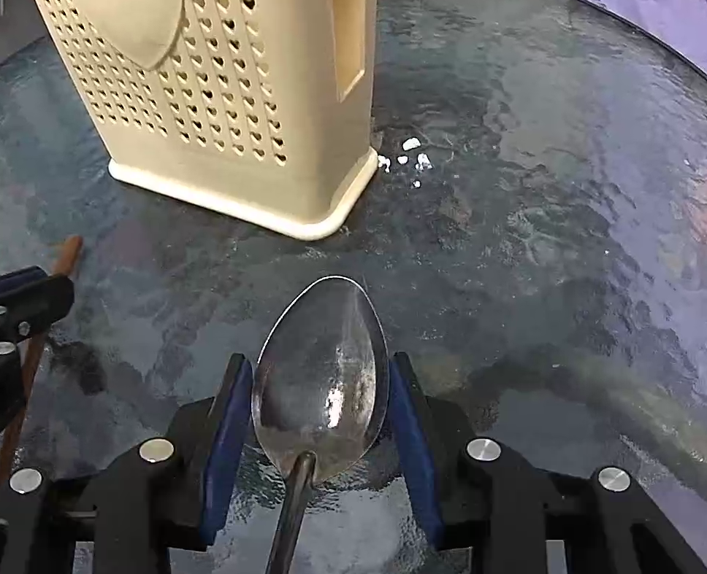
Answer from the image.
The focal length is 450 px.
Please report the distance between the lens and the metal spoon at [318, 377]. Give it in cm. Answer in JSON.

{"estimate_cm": 12.1}

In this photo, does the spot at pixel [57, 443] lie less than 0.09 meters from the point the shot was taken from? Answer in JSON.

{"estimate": false}

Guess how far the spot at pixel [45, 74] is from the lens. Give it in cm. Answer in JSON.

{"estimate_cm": 30.8}

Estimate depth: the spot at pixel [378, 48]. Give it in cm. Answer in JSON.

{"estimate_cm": 28.3}

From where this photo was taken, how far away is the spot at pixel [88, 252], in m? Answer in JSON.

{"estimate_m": 0.179}

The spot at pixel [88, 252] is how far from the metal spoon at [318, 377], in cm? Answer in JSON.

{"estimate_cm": 13.0}

